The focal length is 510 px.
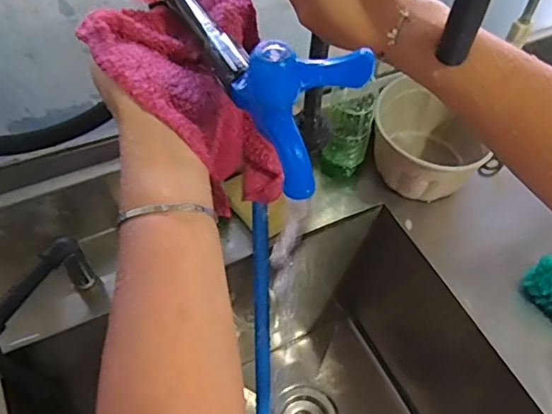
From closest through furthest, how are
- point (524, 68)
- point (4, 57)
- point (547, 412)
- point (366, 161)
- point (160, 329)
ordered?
point (160, 329), point (524, 68), point (547, 412), point (4, 57), point (366, 161)

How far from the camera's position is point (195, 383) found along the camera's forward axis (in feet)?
0.92

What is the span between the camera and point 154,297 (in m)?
0.29

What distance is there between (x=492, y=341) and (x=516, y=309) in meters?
0.06

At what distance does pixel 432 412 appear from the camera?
87.2 cm

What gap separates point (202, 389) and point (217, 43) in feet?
0.71

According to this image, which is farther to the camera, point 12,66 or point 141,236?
point 12,66

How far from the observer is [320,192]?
0.78m

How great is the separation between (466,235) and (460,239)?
12mm

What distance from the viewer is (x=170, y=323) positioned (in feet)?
0.93

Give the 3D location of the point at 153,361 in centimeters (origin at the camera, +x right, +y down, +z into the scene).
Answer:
(-6.5, 8.3, 27.4)

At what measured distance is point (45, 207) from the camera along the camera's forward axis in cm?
62.6

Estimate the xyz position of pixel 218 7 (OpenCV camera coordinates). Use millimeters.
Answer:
(-42, -150, 397)

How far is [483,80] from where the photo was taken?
31.9cm

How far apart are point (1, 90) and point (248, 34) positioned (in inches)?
15.30

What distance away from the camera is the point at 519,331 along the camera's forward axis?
616 millimetres

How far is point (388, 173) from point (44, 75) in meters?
0.46

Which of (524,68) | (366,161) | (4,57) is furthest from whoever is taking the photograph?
(366,161)

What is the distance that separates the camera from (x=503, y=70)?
0.32m

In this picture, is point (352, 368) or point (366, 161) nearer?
point (366, 161)

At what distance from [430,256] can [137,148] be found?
18.83 inches

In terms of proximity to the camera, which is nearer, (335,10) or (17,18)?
(335,10)

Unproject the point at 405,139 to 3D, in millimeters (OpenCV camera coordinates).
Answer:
(209, -108, 818)
